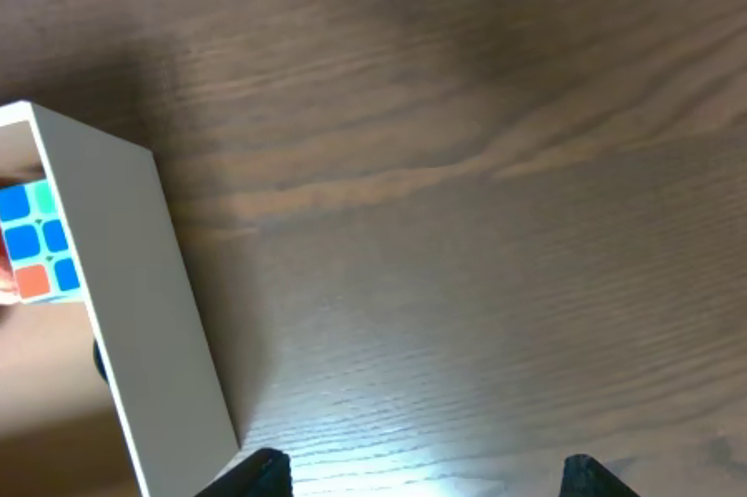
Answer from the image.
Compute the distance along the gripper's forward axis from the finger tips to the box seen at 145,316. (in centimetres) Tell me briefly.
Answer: The gripper's remaining advance to be level with the box seen at 145,316 is 15.3 cm.
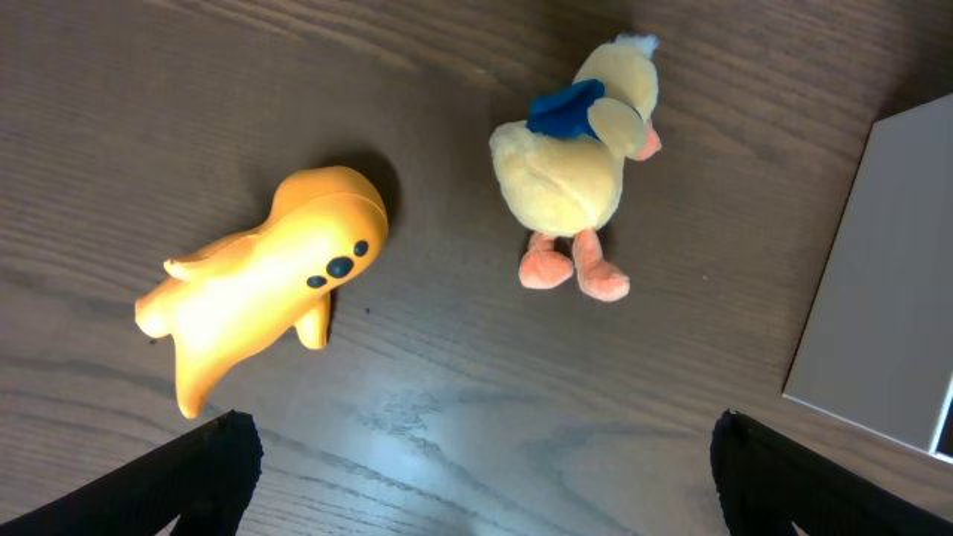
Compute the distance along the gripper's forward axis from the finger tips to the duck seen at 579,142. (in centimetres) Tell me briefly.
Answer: The gripper's remaining advance to be level with the duck seen at 579,142 is 18.0 cm.
